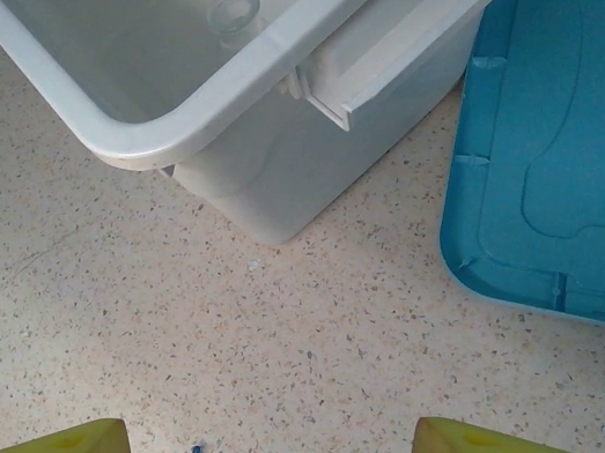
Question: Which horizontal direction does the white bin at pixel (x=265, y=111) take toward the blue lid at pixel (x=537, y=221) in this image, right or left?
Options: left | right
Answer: right

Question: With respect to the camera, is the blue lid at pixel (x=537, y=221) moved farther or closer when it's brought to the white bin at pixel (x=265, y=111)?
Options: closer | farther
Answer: closer

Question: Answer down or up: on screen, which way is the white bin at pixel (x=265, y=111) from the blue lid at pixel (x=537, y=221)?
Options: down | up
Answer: up

